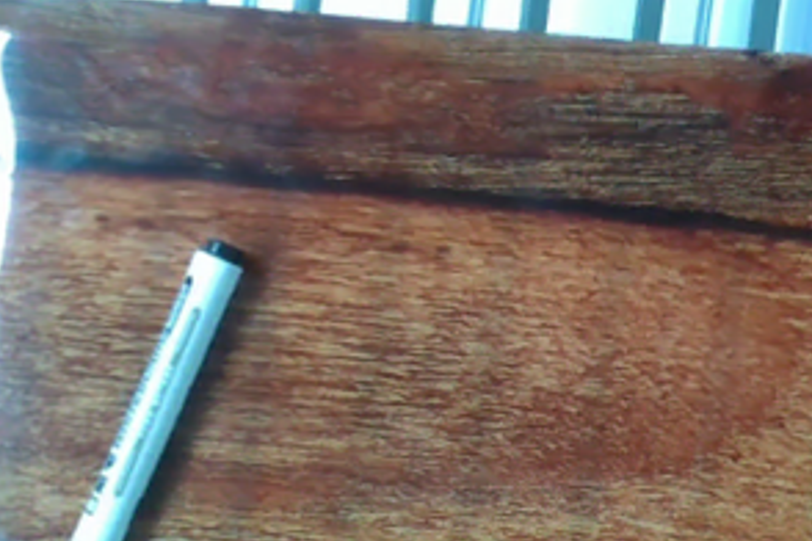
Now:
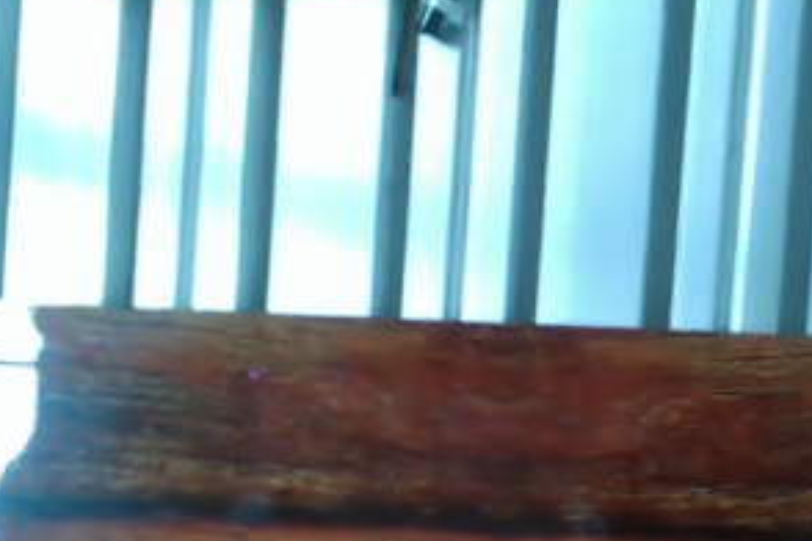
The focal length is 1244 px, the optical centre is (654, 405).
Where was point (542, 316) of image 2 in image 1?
[325, 4]
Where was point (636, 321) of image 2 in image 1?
[404, 14]
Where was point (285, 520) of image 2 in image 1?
[96, 168]
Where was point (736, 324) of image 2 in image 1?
[486, 20]
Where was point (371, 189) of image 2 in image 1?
out of view
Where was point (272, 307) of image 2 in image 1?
out of view
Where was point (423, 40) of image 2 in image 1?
out of view
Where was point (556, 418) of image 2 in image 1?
[330, 93]
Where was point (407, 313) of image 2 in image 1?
out of view
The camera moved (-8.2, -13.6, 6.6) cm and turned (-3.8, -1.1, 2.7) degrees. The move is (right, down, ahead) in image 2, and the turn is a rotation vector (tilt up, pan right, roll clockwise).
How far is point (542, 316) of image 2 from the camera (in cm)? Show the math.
Match in image 1: (325, 4)
Lens distortion: small
Without the rotation = (325, 4) rotated by (3.8, 1.1, -2.7) degrees = (322, -71)
Disparity in y = -71 - 316 = -387 px
Pixels from centre = -71 - 405 = -476 px
Depth = (focal length × move down - pixels from centre × move ahead) / disparity = (1244 × (-13.6) - (-476) × 6.6) / (-387) = (-16918.4 - (-3141.6)) / (-387) = -13776.8 / (-387) = 35.6 cm
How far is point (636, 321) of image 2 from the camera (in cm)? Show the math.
Match in image 1: (404, 14)
Lens distortion: small
Without the rotation = (404, 14) rotated by (3.8, 1.1, -2.7) degrees = (403, -65)
Disparity in y = -65 - 321 = -386 px
Pixels from centre = -65 - 405 = -470 px
Depth = (focal length × move down - pixels from centre × move ahead) / disparity = (1244 × (-13.6) - (-470) × 6.6) / (-386) = (-16918.4 - (-3102)) / (-386) = -13816.4 / (-386) = 35.8 cm
